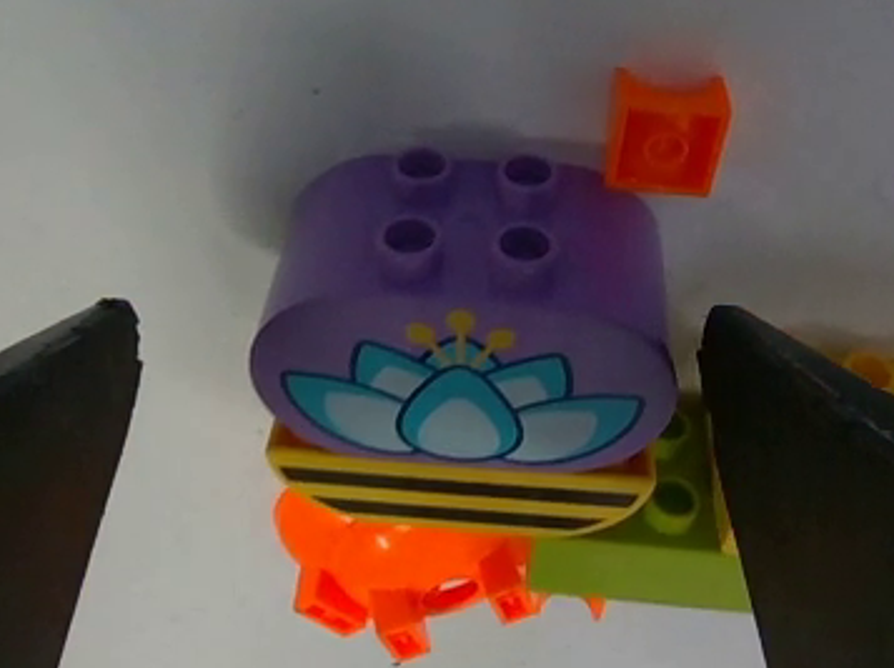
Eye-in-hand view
How broad is the small orange-red brick at (667,128)? No need to be exact.
Approximately 17 mm.
depth of the small orange-red brick at (667,128)
No need to be exact.
Approximately 141 mm.
Kindly provide the distance between the purple brick at (469,283) and the olive-green brick at (682,539). No need to be exact.
Approximately 69 mm.
Which lies at a shorter distance from the camera: the olive-green brick at (682,539) or the purple brick at (469,283)?
The purple brick.
